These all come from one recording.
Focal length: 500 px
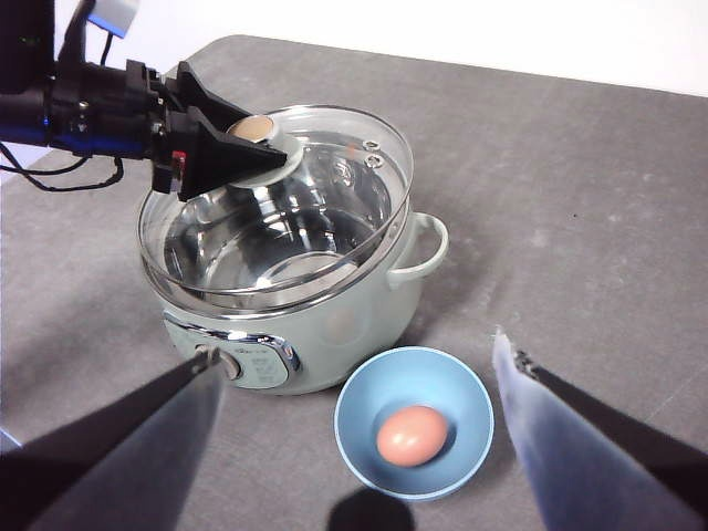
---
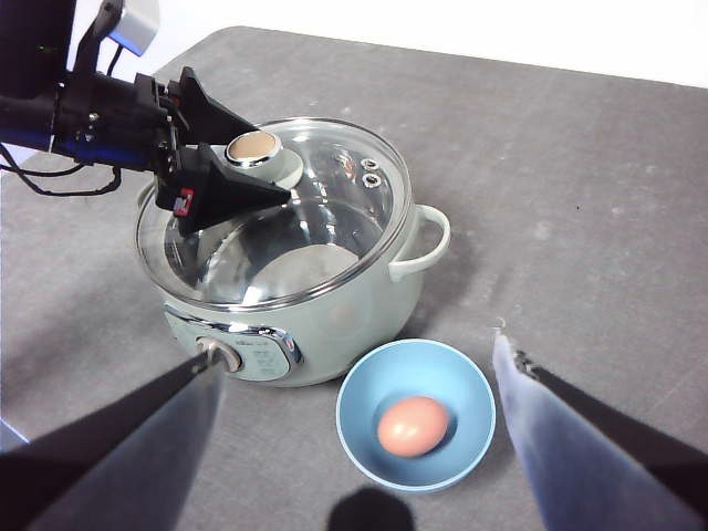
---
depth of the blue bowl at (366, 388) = 0.416m.
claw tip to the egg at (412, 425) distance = 0.273m.
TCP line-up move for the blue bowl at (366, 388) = 0.003m to the right, 0.175m down.
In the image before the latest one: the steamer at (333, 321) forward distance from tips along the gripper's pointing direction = 0.223m.
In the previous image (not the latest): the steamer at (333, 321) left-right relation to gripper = Left.
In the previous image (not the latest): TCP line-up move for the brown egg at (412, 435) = 0.038m to the right, 0.190m down.
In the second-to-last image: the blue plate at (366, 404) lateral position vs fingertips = 0.003m to the right.
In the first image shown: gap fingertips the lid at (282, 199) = 0.404m.
